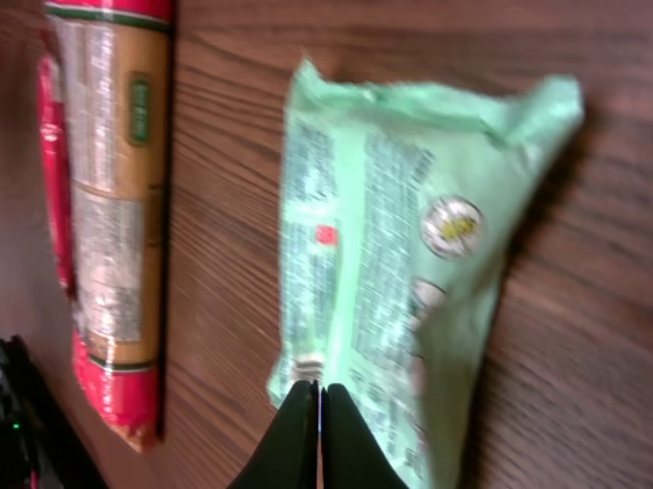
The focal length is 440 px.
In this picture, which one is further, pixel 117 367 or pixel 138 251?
pixel 117 367

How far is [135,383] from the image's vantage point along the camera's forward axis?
25.2cm

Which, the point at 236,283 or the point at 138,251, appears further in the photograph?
the point at 138,251

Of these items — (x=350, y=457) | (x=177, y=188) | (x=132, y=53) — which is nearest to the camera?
(x=350, y=457)

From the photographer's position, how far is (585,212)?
0.102 meters

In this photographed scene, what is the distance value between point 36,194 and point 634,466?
44.7 cm

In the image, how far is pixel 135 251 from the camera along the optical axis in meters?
0.223

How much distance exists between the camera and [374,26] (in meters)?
0.132

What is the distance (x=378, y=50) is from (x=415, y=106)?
0.030 metres

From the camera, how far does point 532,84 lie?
10.5cm

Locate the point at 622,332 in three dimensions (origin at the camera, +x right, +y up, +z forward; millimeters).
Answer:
(67, -20, 100)

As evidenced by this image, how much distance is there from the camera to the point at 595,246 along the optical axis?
0.333ft

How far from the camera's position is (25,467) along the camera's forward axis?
41.7cm

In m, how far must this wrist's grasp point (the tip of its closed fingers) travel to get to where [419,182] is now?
0.054

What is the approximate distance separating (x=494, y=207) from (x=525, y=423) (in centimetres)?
6.2

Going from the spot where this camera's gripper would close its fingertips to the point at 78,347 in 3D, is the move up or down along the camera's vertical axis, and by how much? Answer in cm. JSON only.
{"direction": "down", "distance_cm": 3.0}

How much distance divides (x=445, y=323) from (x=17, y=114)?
0.442m

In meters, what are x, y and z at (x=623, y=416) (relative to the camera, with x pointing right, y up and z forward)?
(0.069, -0.040, 0.103)

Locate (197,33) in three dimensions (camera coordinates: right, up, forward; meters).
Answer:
(-0.056, 0.093, 0.191)

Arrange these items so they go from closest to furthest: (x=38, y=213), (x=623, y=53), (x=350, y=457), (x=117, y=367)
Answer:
(x=350, y=457) → (x=623, y=53) → (x=117, y=367) → (x=38, y=213)

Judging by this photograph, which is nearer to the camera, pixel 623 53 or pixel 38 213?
pixel 623 53

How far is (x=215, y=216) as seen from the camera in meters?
0.202

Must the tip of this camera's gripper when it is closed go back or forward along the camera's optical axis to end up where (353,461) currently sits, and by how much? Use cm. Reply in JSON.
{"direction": "back", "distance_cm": 3.4}

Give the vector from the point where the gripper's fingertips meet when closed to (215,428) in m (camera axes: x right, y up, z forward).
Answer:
(-0.058, -0.063, 0.137)

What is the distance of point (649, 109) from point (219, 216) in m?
0.160

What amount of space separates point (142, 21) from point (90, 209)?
9.4cm

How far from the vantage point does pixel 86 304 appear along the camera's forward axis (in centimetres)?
24.3
